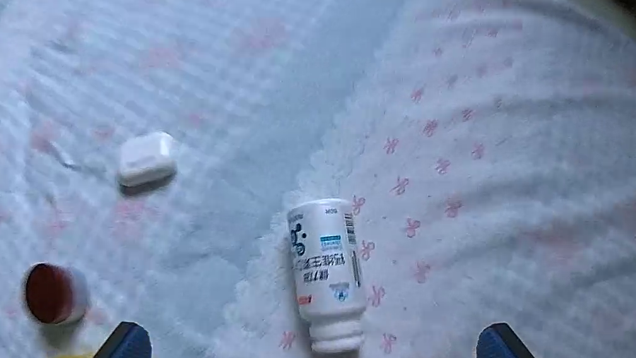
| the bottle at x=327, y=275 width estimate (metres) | 0.047 |
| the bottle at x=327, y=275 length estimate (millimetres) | 107 |
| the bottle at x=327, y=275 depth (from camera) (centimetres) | 25.4 |
